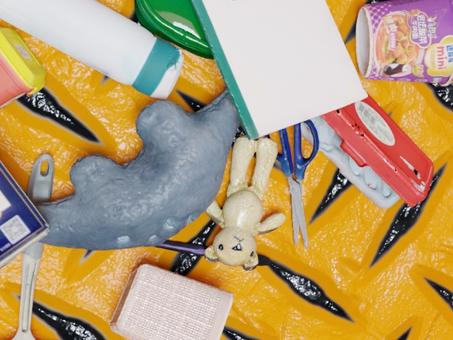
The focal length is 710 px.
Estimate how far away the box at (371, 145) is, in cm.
84.2
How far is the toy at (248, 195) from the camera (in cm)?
81.7
